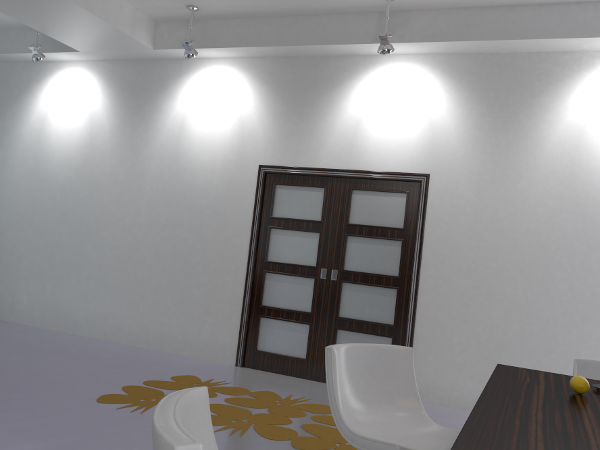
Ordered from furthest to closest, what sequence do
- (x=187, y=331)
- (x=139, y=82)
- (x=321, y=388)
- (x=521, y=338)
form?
(x=139, y=82), (x=187, y=331), (x=321, y=388), (x=521, y=338)

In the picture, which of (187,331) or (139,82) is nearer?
(187,331)

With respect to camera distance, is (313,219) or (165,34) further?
(165,34)

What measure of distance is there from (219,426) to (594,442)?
2842mm

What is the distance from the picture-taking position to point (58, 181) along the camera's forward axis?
717 centimetres

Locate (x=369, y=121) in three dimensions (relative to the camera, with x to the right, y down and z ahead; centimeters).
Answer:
(67, -100, 577)

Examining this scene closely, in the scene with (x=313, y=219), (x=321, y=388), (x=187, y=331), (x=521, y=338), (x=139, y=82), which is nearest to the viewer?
(x=521, y=338)

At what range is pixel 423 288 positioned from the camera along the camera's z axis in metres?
5.44

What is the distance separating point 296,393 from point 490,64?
340 centimetres

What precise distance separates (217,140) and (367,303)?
2347mm

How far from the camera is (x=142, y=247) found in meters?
6.63

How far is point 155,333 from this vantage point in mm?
6477

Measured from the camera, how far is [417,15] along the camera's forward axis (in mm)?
5370

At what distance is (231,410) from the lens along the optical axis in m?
4.43

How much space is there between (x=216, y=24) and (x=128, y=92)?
1.43 meters

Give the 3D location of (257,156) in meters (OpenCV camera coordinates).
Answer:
(-0.44, -0.71, 6.19)

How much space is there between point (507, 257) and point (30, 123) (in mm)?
5809

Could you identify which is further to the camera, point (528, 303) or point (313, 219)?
point (313, 219)

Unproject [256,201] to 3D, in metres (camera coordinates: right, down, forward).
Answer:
(-0.45, -0.25, 6.15)

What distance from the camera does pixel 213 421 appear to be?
13.4 ft

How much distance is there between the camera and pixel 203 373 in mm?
5561

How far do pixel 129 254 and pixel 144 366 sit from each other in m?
1.54

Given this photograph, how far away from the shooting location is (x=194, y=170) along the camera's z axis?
21.2 feet
